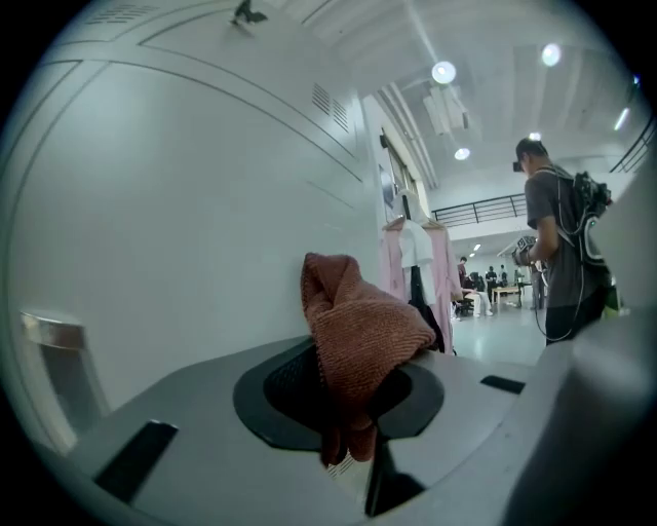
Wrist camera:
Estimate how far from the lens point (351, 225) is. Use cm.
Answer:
15.0 cm
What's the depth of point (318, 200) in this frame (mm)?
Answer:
119 mm
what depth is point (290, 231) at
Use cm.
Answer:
9.6 cm
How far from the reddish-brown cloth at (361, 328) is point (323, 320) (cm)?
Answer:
2.1 cm
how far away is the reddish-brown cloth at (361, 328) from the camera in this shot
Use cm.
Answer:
7.7 cm
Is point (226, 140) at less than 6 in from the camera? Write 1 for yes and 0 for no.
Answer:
1
